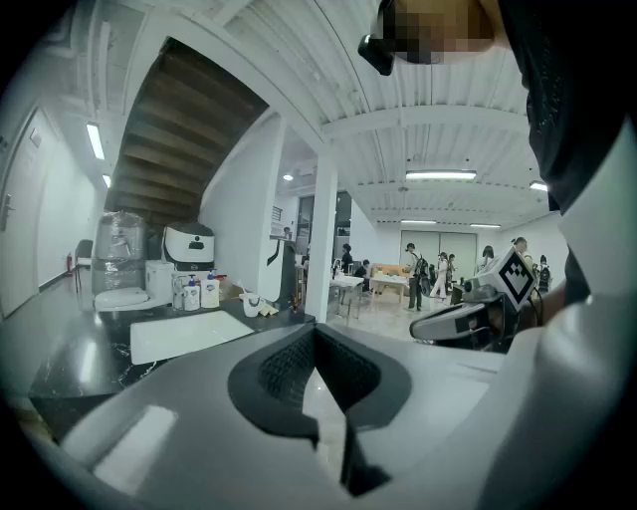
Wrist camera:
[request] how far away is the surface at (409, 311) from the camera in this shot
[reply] Approximately 10.4 feet.
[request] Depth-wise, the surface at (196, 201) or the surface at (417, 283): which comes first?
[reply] The surface at (196, 201).
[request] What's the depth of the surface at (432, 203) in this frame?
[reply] Approximately 12.2 feet.
